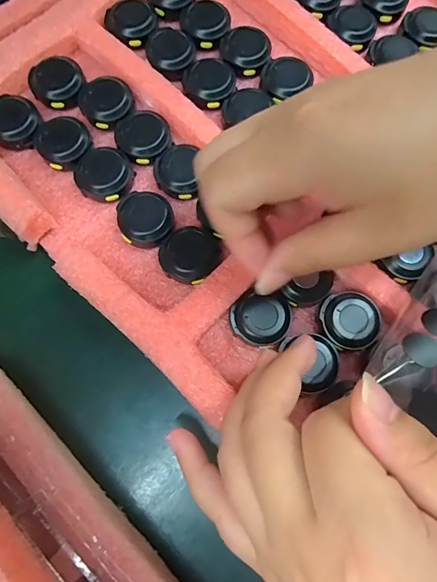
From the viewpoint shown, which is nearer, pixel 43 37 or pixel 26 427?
pixel 26 427

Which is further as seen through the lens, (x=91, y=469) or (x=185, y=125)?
(x=185, y=125)

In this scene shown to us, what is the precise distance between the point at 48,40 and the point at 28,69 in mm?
21

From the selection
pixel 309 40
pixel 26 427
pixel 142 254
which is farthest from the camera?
pixel 309 40

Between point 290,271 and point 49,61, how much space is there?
0.190 meters

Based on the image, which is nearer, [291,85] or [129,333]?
[129,333]

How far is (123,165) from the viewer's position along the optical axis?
0.216 meters

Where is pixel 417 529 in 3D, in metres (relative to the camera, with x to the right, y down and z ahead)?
(0.053, 0.063, 0.105)

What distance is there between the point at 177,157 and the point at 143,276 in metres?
0.068

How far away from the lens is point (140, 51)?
0.238 metres

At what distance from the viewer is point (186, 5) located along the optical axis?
24.1 centimetres

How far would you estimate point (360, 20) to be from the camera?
241 mm

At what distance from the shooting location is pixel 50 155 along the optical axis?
0.710 feet

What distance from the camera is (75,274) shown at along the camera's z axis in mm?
194

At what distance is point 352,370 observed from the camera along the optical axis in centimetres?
20.3

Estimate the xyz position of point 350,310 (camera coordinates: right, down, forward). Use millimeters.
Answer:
(66, 10, 198)

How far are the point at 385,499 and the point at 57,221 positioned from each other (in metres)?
0.196

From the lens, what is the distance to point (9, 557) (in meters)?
0.130

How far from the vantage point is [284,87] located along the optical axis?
22.9 centimetres

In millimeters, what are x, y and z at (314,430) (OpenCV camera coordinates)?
(31, 45, 126)

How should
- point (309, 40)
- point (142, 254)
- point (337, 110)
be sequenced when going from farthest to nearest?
1. point (309, 40)
2. point (142, 254)
3. point (337, 110)

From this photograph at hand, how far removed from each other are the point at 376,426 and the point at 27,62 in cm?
25.9

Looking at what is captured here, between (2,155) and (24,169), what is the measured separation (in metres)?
0.016
